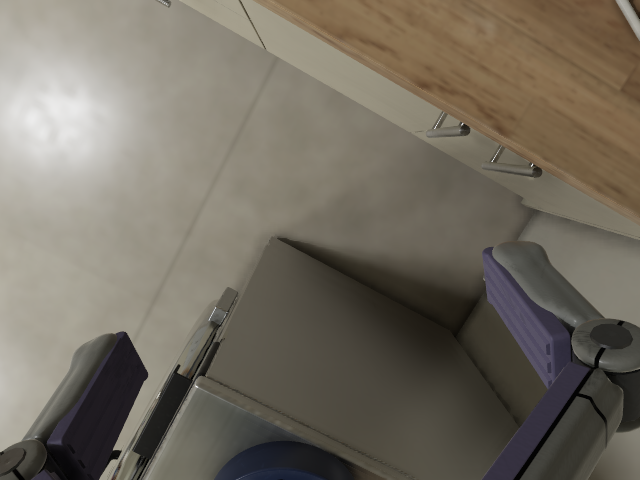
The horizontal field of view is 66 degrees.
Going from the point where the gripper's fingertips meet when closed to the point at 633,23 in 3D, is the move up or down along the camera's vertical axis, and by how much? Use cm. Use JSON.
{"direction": "up", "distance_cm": 20.7}

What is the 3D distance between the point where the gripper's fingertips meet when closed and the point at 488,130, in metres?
0.38

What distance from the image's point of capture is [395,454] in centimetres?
58.0

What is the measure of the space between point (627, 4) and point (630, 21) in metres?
0.01

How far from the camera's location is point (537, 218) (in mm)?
1304

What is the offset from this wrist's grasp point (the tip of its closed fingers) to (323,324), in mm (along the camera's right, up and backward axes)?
(10, -132, -747)

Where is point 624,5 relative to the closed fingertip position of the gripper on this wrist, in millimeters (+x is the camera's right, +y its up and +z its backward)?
(266, 221, -295)

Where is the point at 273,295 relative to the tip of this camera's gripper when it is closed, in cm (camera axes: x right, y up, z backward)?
(-8.0, -8.1, -75.2)

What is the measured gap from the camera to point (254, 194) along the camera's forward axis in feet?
4.33

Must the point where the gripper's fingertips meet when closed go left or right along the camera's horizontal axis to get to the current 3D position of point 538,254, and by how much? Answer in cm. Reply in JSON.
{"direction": "right", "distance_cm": 5.3}

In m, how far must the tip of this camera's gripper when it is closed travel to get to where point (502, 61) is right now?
0.40

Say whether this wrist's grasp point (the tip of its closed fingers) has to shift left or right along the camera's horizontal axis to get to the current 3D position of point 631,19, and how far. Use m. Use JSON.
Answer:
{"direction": "right", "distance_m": 0.273}

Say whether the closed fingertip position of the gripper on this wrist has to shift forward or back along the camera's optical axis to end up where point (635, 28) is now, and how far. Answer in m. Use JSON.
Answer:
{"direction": "forward", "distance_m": 0.299}

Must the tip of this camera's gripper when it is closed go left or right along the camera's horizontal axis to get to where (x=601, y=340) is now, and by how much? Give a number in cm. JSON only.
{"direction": "right", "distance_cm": 5.1}

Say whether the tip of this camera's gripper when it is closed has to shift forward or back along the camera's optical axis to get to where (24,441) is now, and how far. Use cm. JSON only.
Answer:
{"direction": "back", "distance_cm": 3.1}

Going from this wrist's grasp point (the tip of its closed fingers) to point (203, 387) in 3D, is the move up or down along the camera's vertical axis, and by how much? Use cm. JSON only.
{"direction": "down", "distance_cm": 13.4}

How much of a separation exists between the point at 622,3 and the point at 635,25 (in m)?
0.02

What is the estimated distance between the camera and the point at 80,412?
0.10m

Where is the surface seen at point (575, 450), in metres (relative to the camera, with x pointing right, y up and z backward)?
(0.037, -0.030, -0.071)
